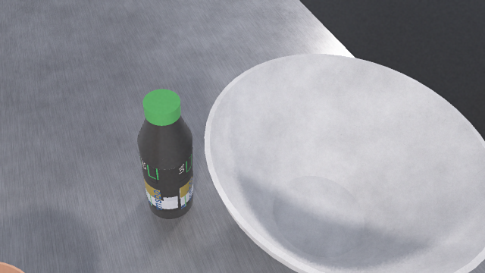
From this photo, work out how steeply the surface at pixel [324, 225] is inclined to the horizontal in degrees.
0 degrees
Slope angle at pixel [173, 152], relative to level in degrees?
69 degrees
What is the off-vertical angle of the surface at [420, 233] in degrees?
33 degrees
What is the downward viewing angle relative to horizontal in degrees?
48 degrees
